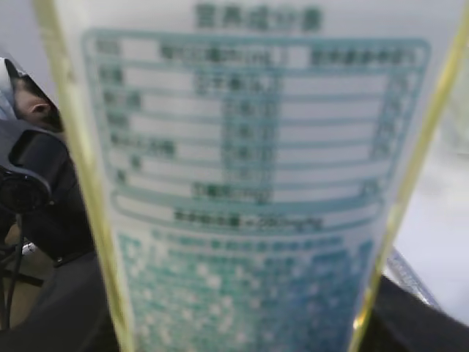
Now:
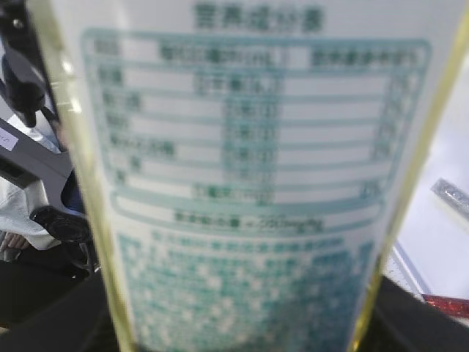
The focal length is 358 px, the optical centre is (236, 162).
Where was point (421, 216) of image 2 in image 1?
hidden
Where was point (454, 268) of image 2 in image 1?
hidden
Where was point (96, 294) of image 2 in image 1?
on the gripper
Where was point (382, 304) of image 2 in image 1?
on the gripper
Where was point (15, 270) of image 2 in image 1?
out of view
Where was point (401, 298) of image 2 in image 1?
on the gripper
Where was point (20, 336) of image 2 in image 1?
on the gripper
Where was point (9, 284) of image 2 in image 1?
out of view
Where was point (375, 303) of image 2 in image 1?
on the gripper
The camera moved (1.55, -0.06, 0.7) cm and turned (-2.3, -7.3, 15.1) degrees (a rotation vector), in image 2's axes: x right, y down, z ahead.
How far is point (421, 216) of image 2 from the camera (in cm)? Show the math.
Match in image 1: hidden, so can't triangulate
Depth by eye ≈ 33.4 cm
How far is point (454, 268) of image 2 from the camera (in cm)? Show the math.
Match in image 1: hidden, so can't triangulate
Depth by eye ≈ 29.1 cm
